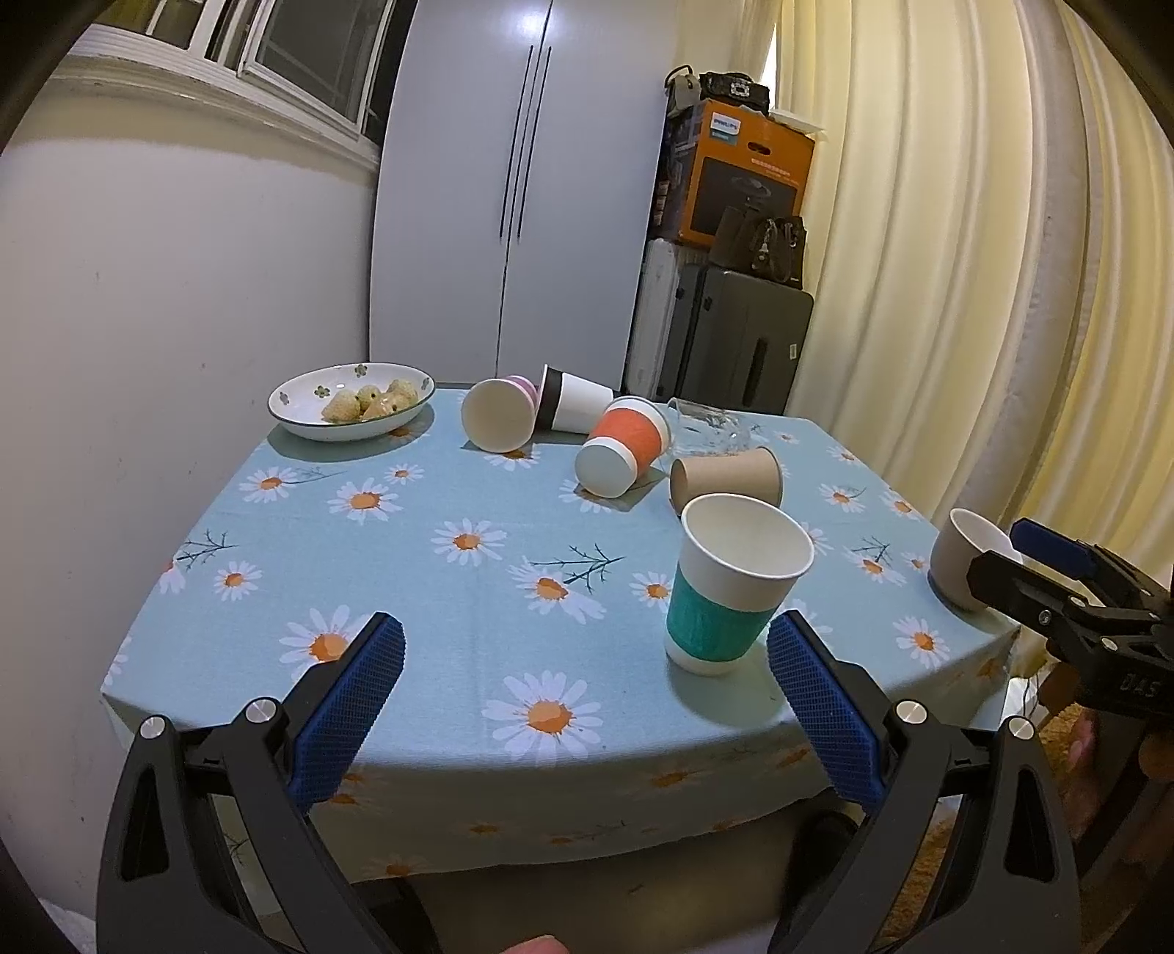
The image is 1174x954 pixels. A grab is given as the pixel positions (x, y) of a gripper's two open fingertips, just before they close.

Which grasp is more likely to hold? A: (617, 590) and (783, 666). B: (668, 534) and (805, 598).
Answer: B

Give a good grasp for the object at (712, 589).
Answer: [[660, 543], [803, 603]]

